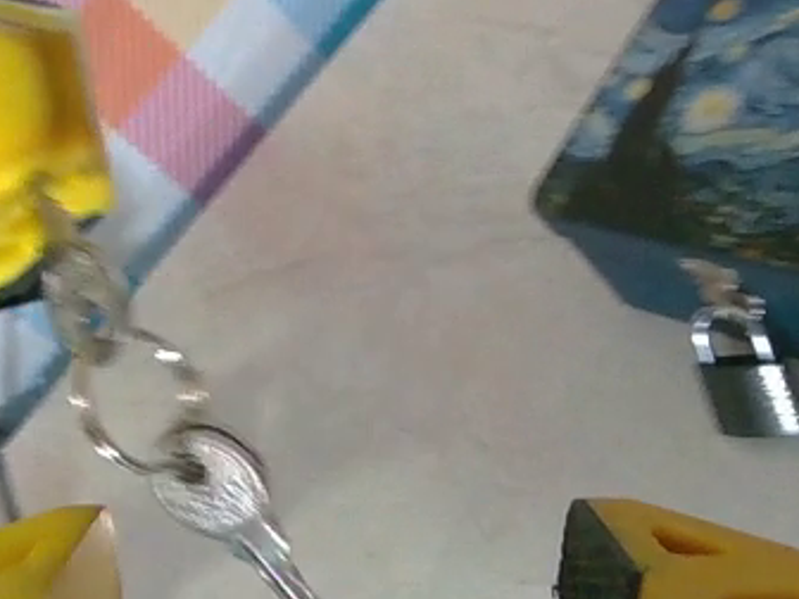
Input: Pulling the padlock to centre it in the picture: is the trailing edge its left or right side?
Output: right
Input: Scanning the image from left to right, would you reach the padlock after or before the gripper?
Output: after
